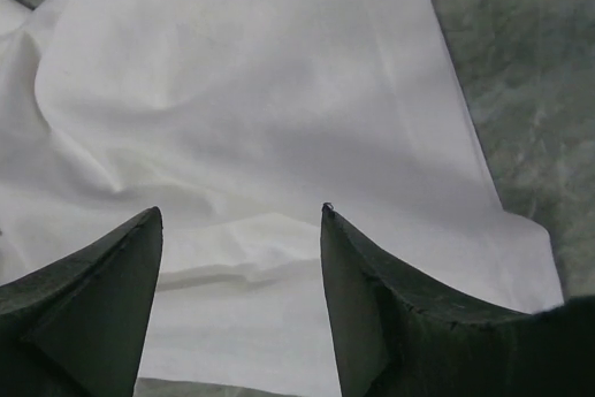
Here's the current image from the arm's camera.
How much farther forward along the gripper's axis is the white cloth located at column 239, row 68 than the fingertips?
That'd be 98 mm.
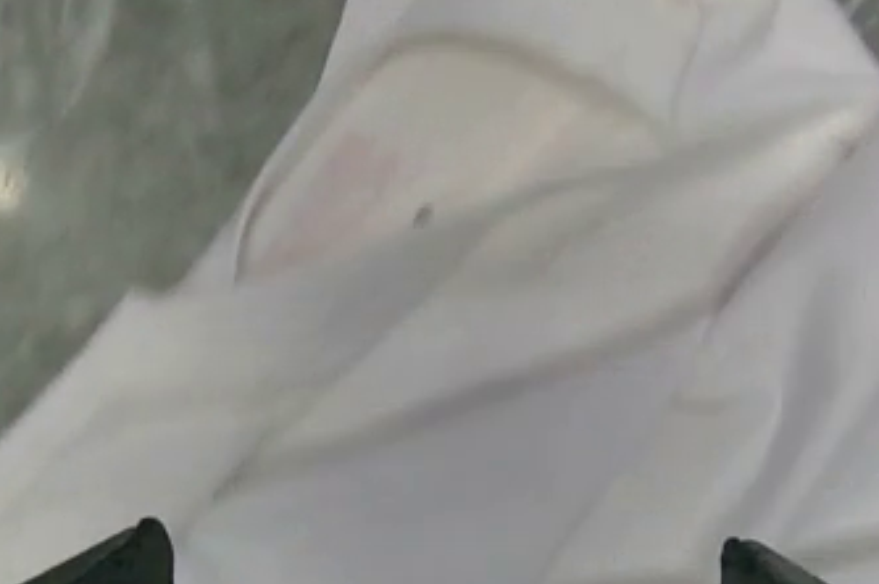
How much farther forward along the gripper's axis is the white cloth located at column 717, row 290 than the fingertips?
That'd be 179 mm.
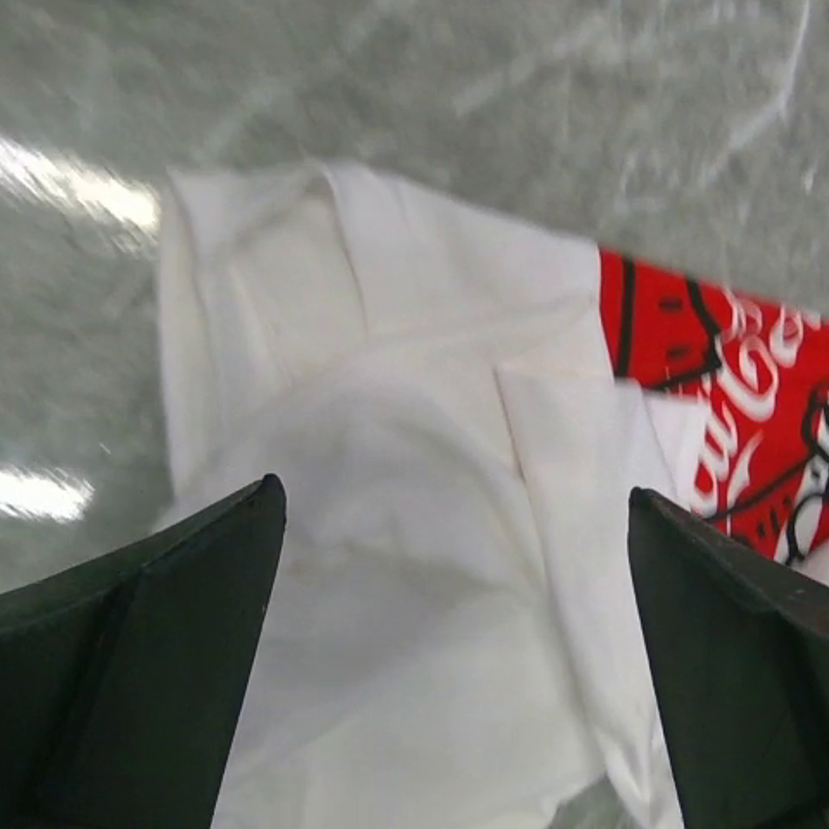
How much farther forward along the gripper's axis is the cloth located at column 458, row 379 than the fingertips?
That'd be 111 mm.
